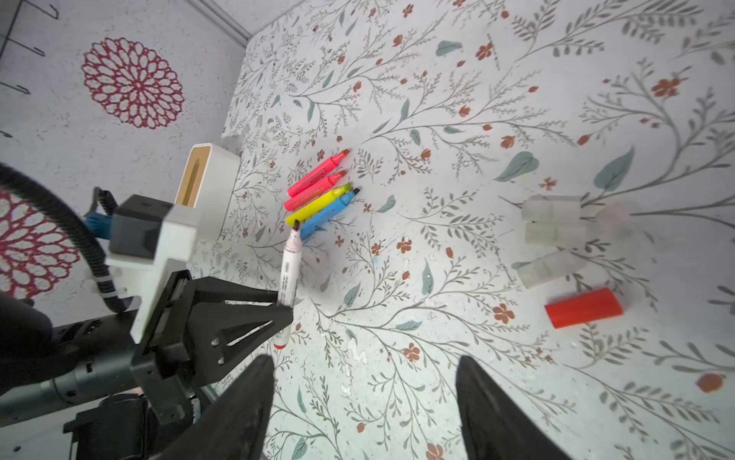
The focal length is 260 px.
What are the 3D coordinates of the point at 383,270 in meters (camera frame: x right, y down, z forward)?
(0.020, 0.047, 0.277)

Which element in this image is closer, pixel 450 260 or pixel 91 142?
pixel 450 260

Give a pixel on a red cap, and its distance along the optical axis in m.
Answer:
(583, 308), 0.167 m

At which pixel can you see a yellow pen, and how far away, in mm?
(318, 202), 348 mm

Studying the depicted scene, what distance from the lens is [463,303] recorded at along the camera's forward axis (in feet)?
0.730

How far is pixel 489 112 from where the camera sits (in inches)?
9.63

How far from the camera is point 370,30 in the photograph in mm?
376

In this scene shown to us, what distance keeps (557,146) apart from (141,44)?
0.806 m

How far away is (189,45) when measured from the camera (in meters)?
0.634

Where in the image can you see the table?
(437, 120)

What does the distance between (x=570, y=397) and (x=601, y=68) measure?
0.227 m

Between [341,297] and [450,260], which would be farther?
[341,297]

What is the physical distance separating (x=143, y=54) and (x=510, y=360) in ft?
2.766

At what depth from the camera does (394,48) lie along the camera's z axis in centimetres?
33.9

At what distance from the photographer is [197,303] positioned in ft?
0.709

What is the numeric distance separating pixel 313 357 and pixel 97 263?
0.223 m

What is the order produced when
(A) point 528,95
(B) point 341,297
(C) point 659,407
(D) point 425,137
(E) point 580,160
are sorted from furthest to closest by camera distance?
1. (B) point 341,297
2. (D) point 425,137
3. (A) point 528,95
4. (E) point 580,160
5. (C) point 659,407

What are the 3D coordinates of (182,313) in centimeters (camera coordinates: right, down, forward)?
(-14.1, 6.5, 19.7)

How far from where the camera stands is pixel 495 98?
0.243 m

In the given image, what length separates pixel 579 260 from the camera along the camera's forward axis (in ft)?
0.599
